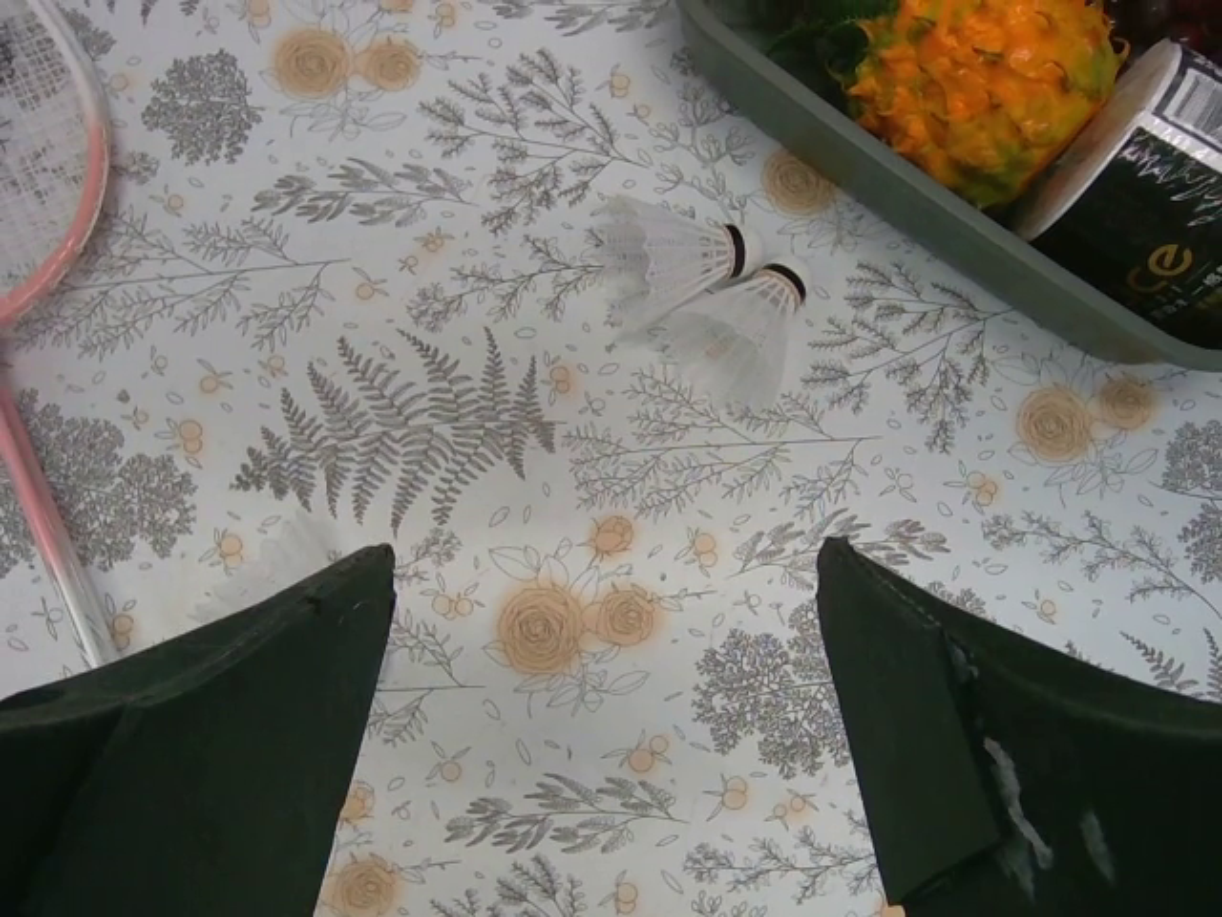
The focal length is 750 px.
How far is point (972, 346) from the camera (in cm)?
38.4
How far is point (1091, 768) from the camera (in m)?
0.064
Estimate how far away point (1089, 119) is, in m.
0.316
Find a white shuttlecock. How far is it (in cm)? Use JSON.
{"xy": [722, 342], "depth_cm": 37.6}
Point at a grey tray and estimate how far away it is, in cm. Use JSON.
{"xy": [974, 243], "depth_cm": 34.2}
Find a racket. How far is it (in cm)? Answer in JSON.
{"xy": [52, 109], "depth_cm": 37.6}
